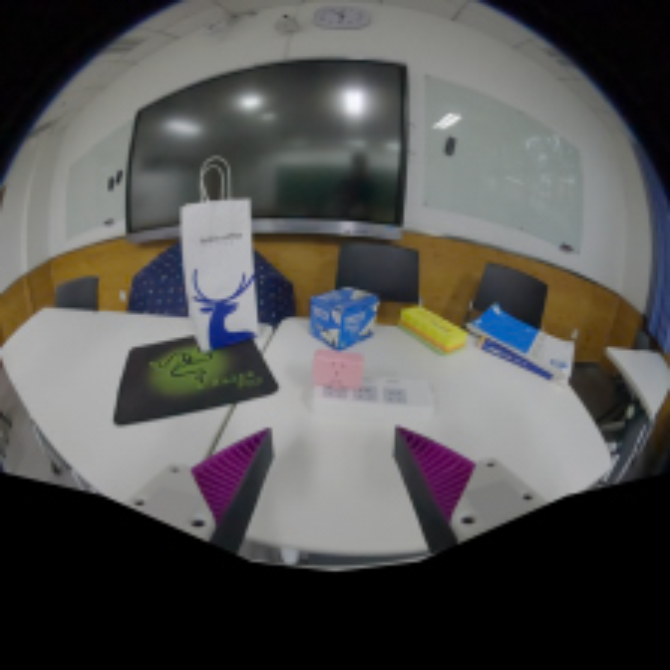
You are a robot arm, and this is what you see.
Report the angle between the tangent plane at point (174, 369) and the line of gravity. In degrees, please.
89

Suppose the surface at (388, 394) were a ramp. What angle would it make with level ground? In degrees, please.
2

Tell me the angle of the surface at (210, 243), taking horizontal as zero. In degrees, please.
86

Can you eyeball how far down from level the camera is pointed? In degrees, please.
29

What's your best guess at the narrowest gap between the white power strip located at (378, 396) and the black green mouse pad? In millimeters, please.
76

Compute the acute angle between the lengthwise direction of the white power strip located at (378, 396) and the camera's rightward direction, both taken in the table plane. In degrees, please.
3

